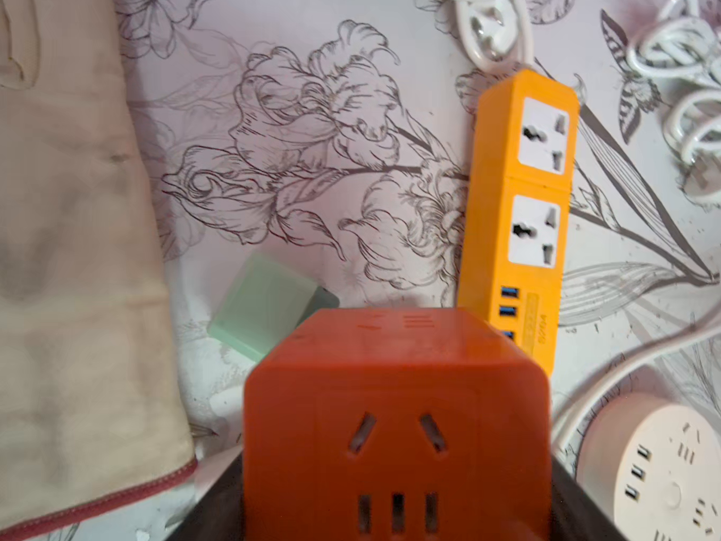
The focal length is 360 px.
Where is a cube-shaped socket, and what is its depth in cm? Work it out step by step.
Location: (397, 435)
Endpoints: (244, 441), (548, 441)
Size in pixels = 548 − 244 = 304 px
Real size ≈ 5.7 cm
Depth = focal length × real size ÷ size in pixels = 360 × 5.7 ÷ 304 = 6.8 cm
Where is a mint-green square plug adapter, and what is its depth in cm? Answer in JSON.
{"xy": [265, 305], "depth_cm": 17.2}
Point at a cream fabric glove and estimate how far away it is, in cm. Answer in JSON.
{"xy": [15, 215], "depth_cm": 13.6}
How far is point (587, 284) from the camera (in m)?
0.26
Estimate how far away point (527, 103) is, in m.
0.19
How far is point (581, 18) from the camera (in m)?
0.27
